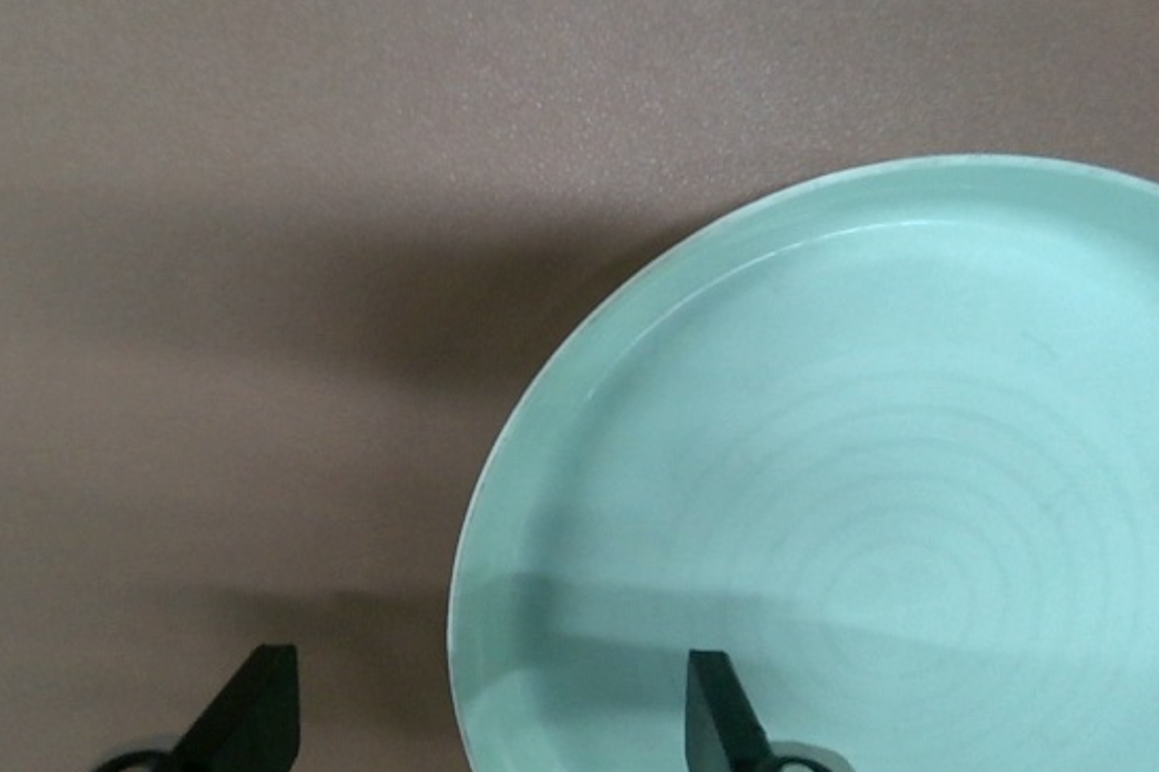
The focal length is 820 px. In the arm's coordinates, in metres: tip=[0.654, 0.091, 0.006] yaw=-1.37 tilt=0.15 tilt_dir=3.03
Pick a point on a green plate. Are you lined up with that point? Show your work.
Green plate: pixel (878, 445)
Spot straight below the gripper: (497, 651)
Error right in the picture: about 0.078 m
Error up in the picture: about 0.044 m
Picture right, in the arm's axes = (cos(yaw), sin(yaw)) = (cos(-1.37), sin(-1.37)) = (0.199, -0.980)
Picture up, in the arm's axes = (-sin(yaw), cos(yaw)) = (0.980, 0.199)
Move = error right * picture right + error up * picture up = 0.078 * (0.199, -0.980) + 0.044 * (0.980, 0.199) = (0.059, -0.068) m
Target = tip + move = (0.654, 0.091) + (0.059, -0.068) = (0.713, 0.023) m
Length of the move = sqrt(0.059^2 + (-0.068)^2) = 0.090 m
Lined up (within 0.02 m)? 0.090 >= 0.02, so no
